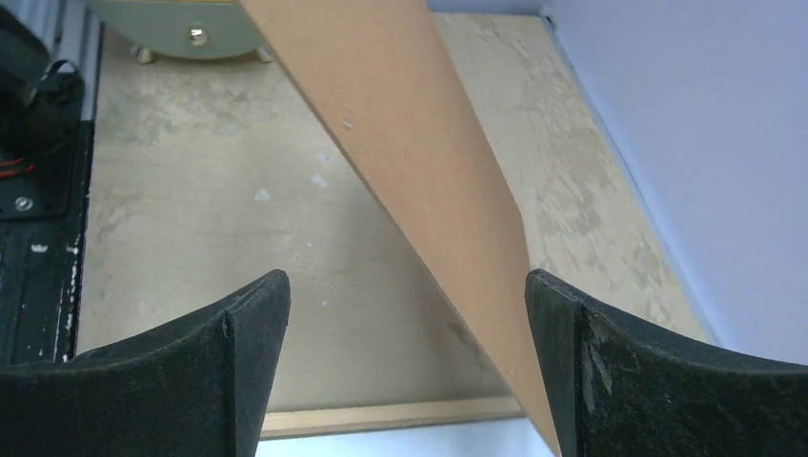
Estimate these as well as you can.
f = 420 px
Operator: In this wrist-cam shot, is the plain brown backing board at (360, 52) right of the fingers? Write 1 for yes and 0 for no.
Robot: 0
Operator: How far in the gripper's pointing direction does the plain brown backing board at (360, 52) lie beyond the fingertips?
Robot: 109 mm.
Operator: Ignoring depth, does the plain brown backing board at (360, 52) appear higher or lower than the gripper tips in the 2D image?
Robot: Higher.
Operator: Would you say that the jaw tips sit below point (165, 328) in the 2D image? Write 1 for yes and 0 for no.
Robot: 0.
